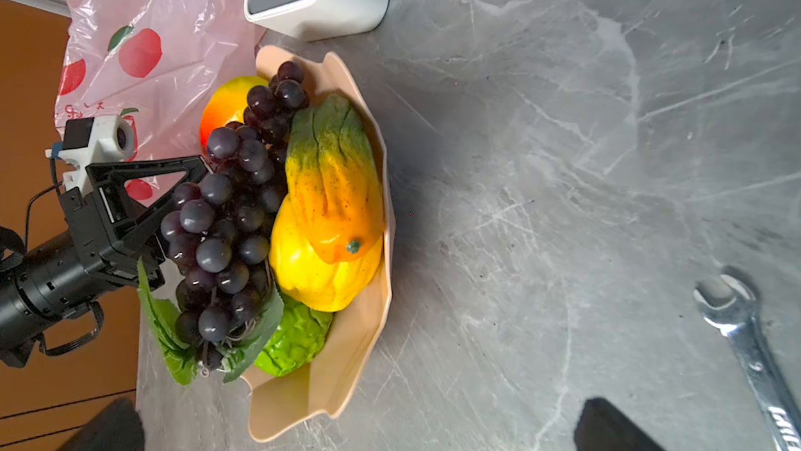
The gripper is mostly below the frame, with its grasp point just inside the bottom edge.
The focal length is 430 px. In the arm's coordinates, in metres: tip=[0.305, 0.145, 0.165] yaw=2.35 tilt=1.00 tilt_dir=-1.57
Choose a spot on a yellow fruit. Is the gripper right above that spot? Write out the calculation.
Yellow fruit: at (316, 267)
Where the gripper would land: (617, 339)
Error right in the image ≈ -0.108 m
Error up in the image ≈ 0.028 m
Image right, in the arm's axes = (cos(yaw), sin(yaw)) = (cos(2.35), sin(2.35)) = (-0.703, 0.711)
Image up, in the arm's axes = (-sin(yaw), cos(yaw)) = (-0.711, -0.703)
Move = error right × image right + error up × image up = -0.108 × (-0.703, 0.711) + 0.028 × (-0.711, -0.703) = (0.056, -0.096) m
Target = tip + move = (0.305, 0.145) + (0.056, -0.096) = (0.361, 0.049) m
Distance to move = √(0.056² + (-0.096)²) = 0.111 m
Lined up (within 0.02 m)? 0.111 ≥ 0.02, so no
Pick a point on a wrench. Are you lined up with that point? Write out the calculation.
Wrench: at (784, 415)
Where the gripper would land: (617, 339)
Error right in the image ≈ 0.054 m
Error up in the image ≈ -0.018 m
Image right, in the arm's axes = (cos(yaw), sin(yaw)) = (cos(2.35), sin(2.35)) = (-0.703, 0.711)
Image up, in the arm's axes = (-sin(yaw), cos(yaw)) = (-0.711, -0.703)
Move = error right × image right + error up × image up = 0.054 × (-0.703, 0.711) + (-0.018) × (-0.711, -0.703) = (-0.025, 0.051) m
Target = tip + move = (0.305, 0.145) + (-0.025, 0.051) = (0.280, 0.196) m
Distance to move = √((-0.025)² + 0.051²) = 0.057 m
Lined up (within 0.02 m)? 0.057 ≥ 0.02, so no
